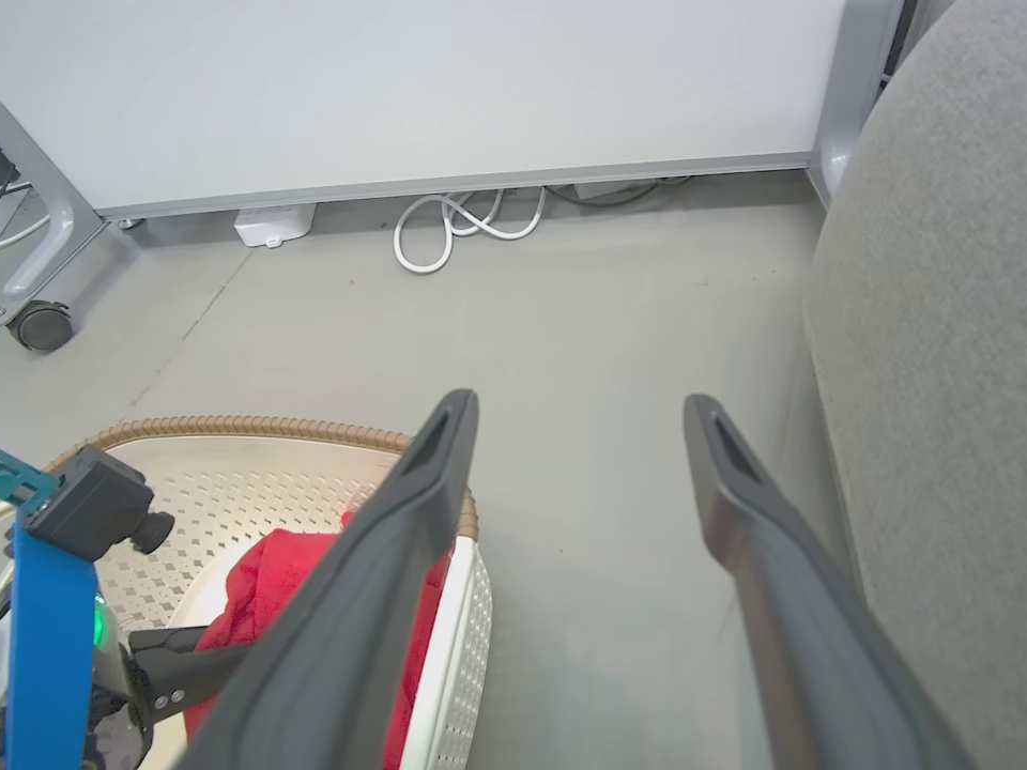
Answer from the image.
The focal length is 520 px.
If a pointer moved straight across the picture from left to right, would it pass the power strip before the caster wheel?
no
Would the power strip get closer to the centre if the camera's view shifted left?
yes
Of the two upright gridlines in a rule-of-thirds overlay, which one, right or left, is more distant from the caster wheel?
right
